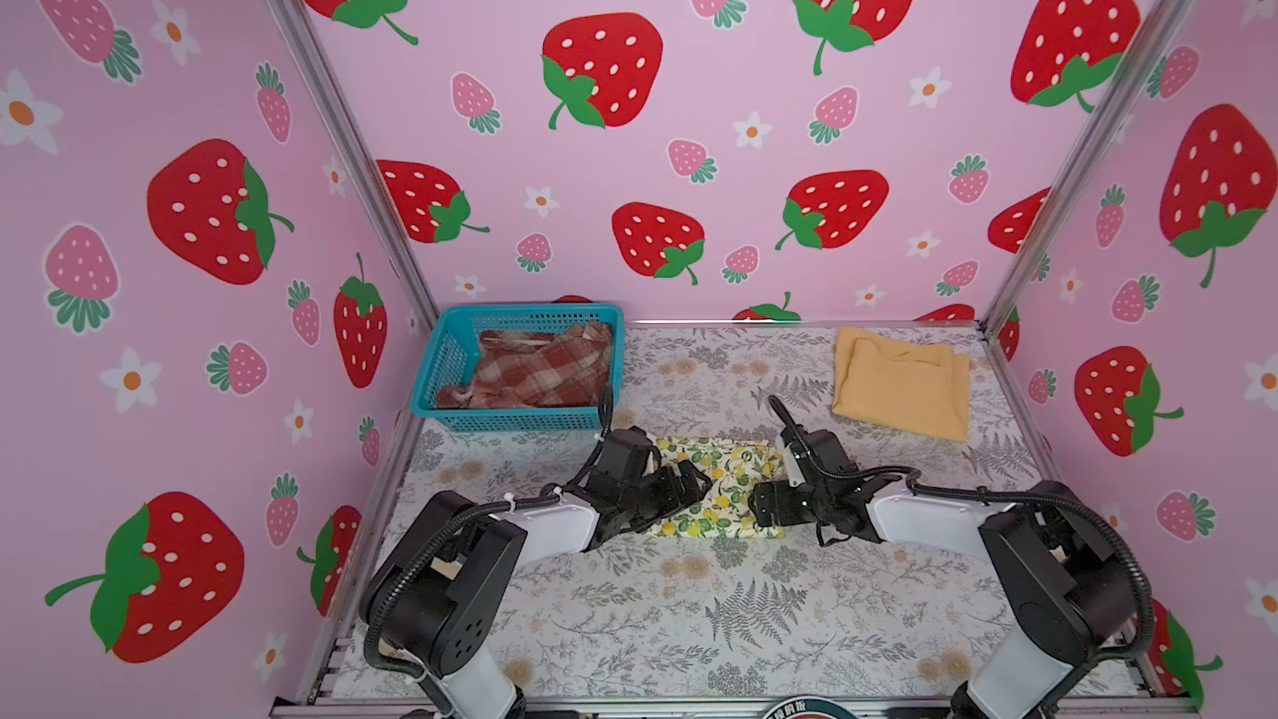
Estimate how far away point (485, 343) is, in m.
1.16
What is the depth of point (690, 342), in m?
1.22
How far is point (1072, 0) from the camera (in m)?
0.81
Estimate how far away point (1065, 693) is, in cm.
56.7
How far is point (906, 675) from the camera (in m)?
0.81
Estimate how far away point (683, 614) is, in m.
0.86
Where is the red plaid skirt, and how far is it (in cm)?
(564, 368), 110.7 cm
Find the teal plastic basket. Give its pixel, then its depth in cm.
(454, 344), 113.4 cm
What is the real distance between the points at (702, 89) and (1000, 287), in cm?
73.8
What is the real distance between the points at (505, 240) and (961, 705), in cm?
102.9
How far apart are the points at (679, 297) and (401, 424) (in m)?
0.60
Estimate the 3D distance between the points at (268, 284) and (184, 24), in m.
0.29
